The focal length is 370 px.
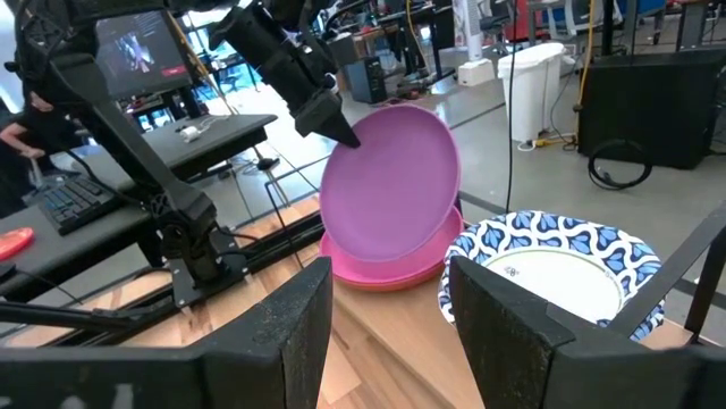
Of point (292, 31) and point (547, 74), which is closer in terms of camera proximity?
point (292, 31)

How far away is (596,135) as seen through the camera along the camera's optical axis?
2066mm

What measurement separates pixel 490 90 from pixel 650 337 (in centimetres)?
412.2

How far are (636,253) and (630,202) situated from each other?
1.85 m

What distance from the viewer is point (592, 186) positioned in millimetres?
2019

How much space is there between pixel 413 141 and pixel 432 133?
0.099ft

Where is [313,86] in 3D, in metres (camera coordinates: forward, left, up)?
(0.435, 0.056, 0.143)

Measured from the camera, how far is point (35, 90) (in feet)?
1.50

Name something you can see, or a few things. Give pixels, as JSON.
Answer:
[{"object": "pink plate", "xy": [391, 264]}]

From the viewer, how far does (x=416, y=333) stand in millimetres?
391

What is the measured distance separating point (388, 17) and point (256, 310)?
5150 mm

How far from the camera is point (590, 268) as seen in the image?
372 mm

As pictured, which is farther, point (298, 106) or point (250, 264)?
point (250, 264)

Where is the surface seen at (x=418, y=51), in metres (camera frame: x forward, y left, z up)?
(4.802, -0.746, 2.041)

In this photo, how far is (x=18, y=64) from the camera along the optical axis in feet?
1.47

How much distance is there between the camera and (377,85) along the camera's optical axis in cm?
477.9

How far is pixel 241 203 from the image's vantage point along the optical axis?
307.0 centimetres

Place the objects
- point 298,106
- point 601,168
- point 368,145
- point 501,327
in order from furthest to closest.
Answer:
point 601,168 → point 368,145 → point 298,106 → point 501,327
